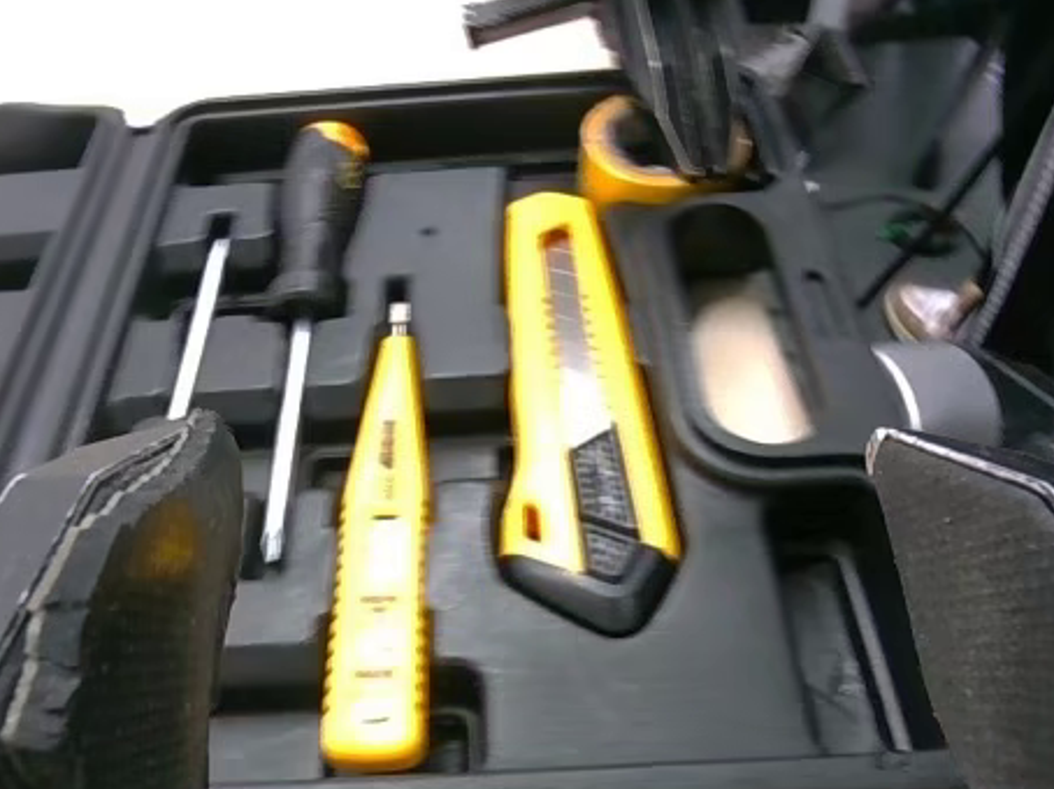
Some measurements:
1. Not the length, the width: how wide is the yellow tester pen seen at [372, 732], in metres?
The breadth of the yellow tester pen seen at [372, 732] is about 0.017 metres.
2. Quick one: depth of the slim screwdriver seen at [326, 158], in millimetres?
Along the camera's viewing axis, the slim screwdriver seen at [326, 158] is 259 millimetres out.
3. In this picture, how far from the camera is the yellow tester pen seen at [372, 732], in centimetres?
The camera sees the yellow tester pen seen at [372, 732] at a depth of 16.3 centimetres.
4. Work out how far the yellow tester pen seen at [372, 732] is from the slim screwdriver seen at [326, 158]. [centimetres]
As the crow flies, the yellow tester pen seen at [372, 732] to the slim screwdriver seen at [326, 158] is 17.2 centimetres.
